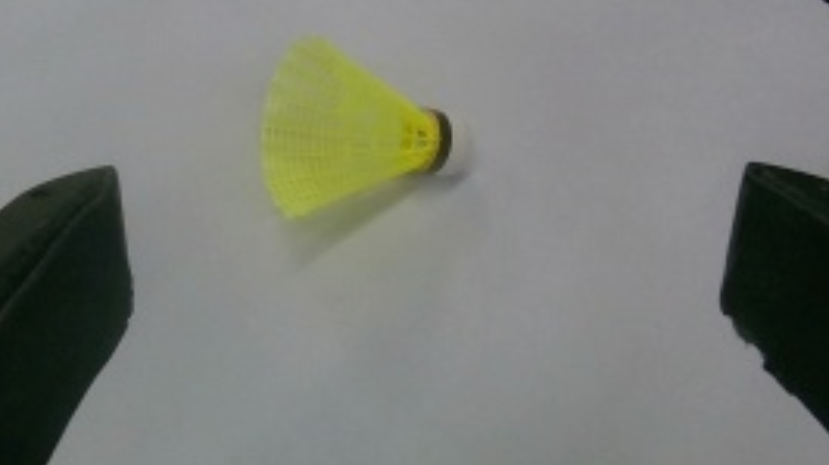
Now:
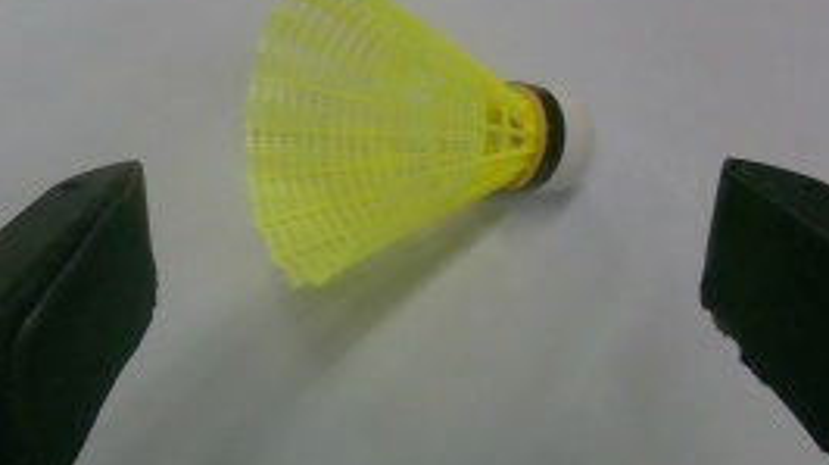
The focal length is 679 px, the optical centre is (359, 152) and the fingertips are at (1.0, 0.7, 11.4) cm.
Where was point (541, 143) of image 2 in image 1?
[437, 145]
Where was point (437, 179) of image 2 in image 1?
[374, 163]
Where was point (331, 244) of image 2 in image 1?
[310, 197]
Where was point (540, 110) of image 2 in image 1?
[437, 125]
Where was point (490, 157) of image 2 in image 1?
[405, 152]
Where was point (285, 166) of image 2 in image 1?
[285, 151]
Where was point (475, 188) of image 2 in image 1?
[395, 170]
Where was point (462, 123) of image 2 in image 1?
[390, 131]
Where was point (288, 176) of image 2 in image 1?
[286, 157]
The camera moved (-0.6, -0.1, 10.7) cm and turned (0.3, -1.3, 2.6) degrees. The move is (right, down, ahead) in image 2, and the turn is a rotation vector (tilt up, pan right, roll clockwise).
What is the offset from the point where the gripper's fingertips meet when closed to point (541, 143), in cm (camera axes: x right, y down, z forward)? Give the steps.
Same point in image 1: (437, 145)
Lens distortion: small
With the camera's turn undone = (437, 145) rotated by (-0.3, 1.3, -2.6) degrees = (452, 145)
Shift in x = 452 − 541 = -89 px
Pixels from centre = 452 − 359 = 93 px
Depth = (focal length × move right − pixels from centre × move ahead) ÷ shift = (679 × (-0.6) − 93 × 10.7) ÷ (-89) = (-407.4 − 995.1) ÷ (-89) = -1402.5 ÷ (-89) = 15.8 cm
Right of the camera = (x − centre x) × depth ÷ focal length = (541 − 359) × 15.8 ÷ 679 = 4.2 cm
Down from the camera = (y − centre y) × depth ÷ focal length = (143 − 152) × 15.8 ÷ 679 = -0.2 cm
From the fingertips = (right, down, depth) − fingertips = (4.2, -0.2, 15.8) − (1.0, 0.7, 11.4) = (3.2, -0.9, 4.4) cm
If I closed now, would that point be between the fingertips? no
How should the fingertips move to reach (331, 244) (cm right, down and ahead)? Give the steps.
Same point in image 1: (310, 197)
Lens distortion: small
With the camera's turn undone = (310, 197) rotated by (-0.3, 1.3, -2.6) degrees = (328, 202)
Shift in y = 202 − 244 = -42 px
Pixels from centre = 202 − 152 = 50 px
Depth = (focal length × move down − pixels from centre × move ahead) ÷ shift = (679 × (-0.1) − 50 × 10.7) ÷ (-42) = (-67.9 − 535) ÷ (-42) = -602.9 ÷ (-42) = 14.4 cm
Right of the camera = (x − centre x) × depth ÷ focal length = (331 − 359) × 14.4 ÷ 679 = -0.6 cm
Down from the camera = (y − centre y) × depth ÷ focal length = (244 − 152) × 14.4 ÷ 679 = 2.0 cm
From the fingertips = (right, down, depth) − fingertips = (-0.6, 2.0, 14.4) − (1.0, 0.7, 11.4) = (-1.6, 1.3, 3.0) cm
If I closed now, would that point be between the fingertips? no
